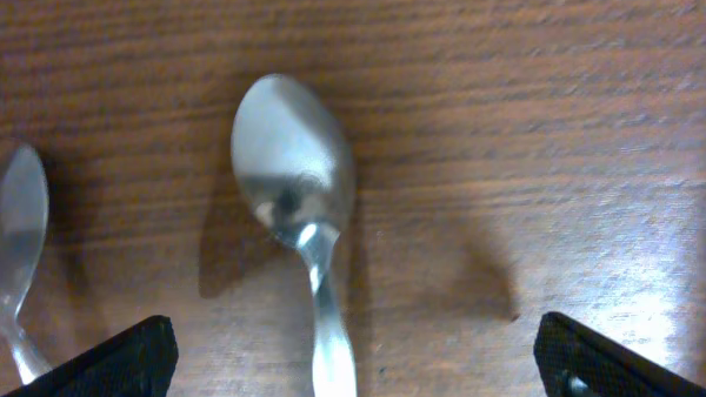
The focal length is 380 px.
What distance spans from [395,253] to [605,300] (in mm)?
58

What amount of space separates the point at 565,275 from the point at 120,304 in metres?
0.125

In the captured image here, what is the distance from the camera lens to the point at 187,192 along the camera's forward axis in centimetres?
10.3

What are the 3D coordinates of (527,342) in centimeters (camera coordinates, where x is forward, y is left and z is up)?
(10.5, -4.9, -4.0)

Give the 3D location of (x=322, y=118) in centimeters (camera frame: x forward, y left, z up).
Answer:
(9.4, 0.7, 2.0)

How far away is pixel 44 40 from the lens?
0.321ft

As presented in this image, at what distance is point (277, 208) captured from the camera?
0.094m

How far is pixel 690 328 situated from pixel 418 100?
96 mm

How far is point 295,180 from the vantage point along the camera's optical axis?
0.092 metres

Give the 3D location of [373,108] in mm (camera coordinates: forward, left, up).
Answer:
(96, -5, 22)

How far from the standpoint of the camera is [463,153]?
96 mm

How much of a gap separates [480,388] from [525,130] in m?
0.073

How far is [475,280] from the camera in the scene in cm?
10.2

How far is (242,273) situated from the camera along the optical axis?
0.106 m

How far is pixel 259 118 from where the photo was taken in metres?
0.092

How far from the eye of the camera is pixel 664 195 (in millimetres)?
94

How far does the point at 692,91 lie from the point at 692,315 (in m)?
0.059

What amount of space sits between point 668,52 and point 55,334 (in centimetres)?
18.2
